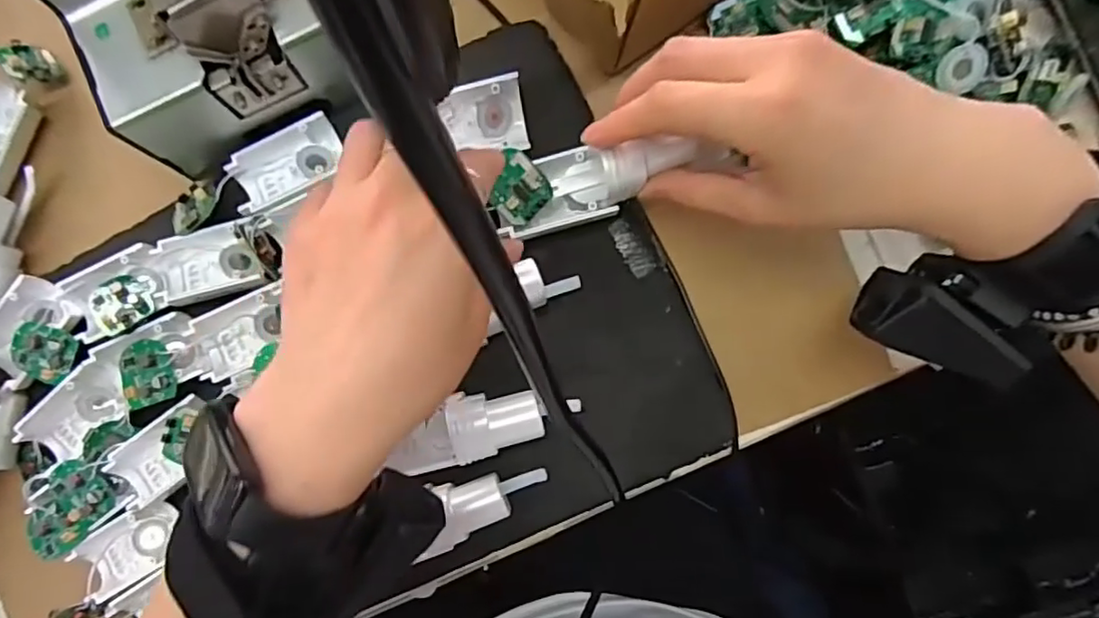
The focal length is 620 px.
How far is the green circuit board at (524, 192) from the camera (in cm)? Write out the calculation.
Opposite edges: (502, 149), (548, 203)
True size ≈ 3.4 cm
Size in pixels = √((548 - 502)² + (203 - 149)²) = 71 px
Distance = focal length · true size / size in pixels = 620 · 3.4 / 71 = 29.7 cm
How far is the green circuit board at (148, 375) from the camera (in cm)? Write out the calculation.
Opposite edges: (138, 340), (155, 405)
True size ≈ 3.5 cm
Size in pixels = √((155 - 138)² + (405 - 340)²) = 67 px
Distance = focal length · true size / size in pixels = 620 · 3.5 / 67 = 32.4 cm
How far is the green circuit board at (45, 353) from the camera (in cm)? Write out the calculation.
Opposite edges: (10, 342), (75, 364)
True size ≈ 3.6 cm
Size in pixels = √((75 - 10)² + (364 - 342)²) = 69 px
Distance = focal length · true size / size in pixels = 620 · 3.6 / 69 = 32.3 cm
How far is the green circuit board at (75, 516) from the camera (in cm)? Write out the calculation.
Opposite edges: (32, 549), (108, 473)
True size ≈ 5.6 cm
Size in pixels = √((108 - 32)² + (549 - 473)²) = 107 px
Distance = focal length · true size / size in pixels = 620 · 5.6 / 107 = 32.4 cm
